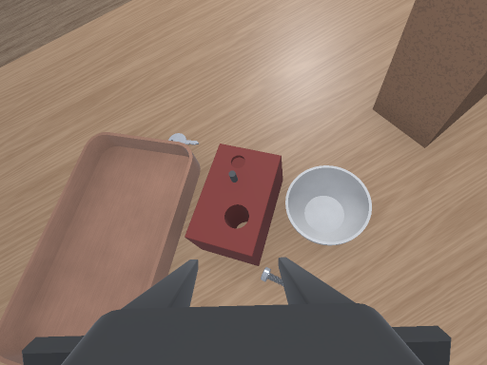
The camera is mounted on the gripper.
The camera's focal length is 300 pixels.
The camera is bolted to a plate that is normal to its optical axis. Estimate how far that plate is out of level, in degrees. 25
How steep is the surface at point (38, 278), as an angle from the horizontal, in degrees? 89
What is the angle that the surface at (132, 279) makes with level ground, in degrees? 0
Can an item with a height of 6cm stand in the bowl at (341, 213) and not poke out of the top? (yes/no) no
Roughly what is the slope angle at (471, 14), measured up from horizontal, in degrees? 90
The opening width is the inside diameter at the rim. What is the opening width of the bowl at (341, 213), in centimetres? 8
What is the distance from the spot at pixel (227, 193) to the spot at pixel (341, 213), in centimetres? 14
